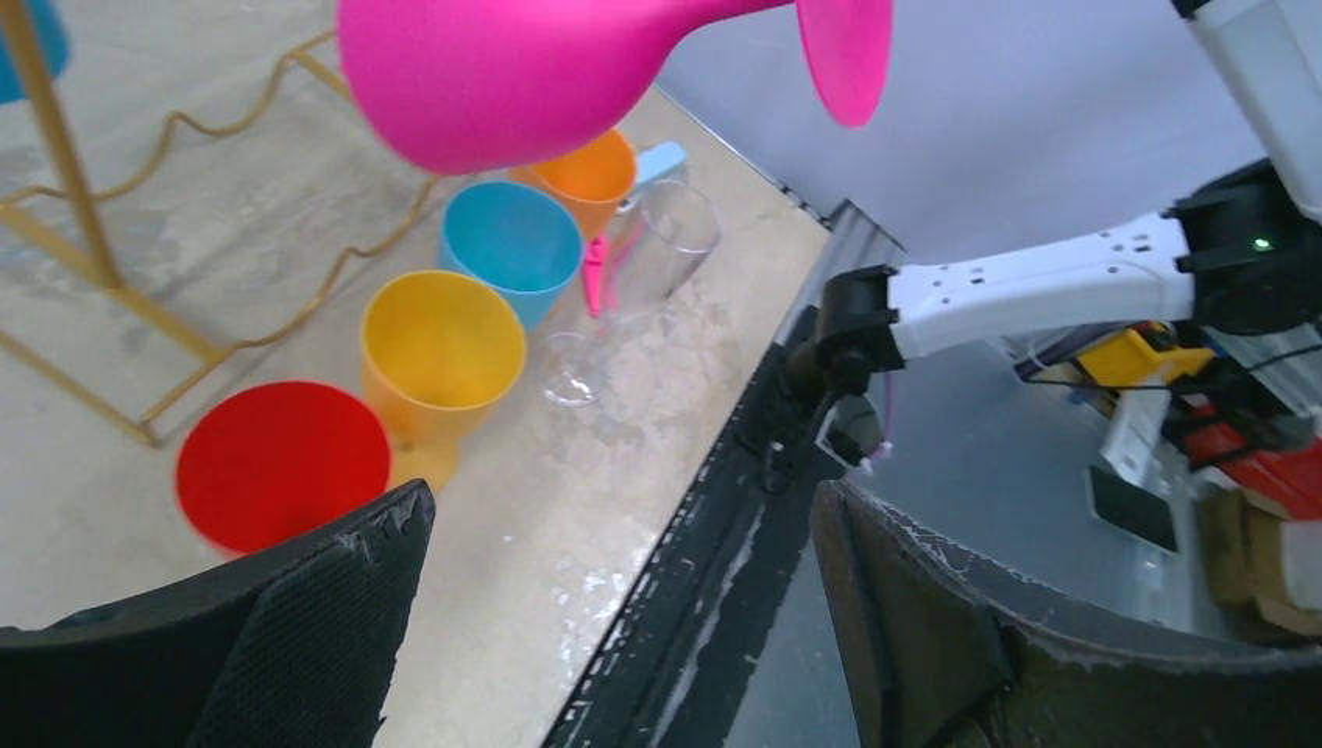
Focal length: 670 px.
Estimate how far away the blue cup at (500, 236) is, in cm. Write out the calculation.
Real size ≈ 8.6 cm
Endpoints: (450, 200), (568, 285)
Apparent size = sqrt((568 - 450)^2 + (285 - 200)^2) = 145 px
Distance from the camera = focal length * real size / apparent size = 670 * 8.6 / 145 = 39.7 cm
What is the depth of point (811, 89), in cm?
74.9
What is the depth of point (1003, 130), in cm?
68.1
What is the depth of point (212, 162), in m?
0.506
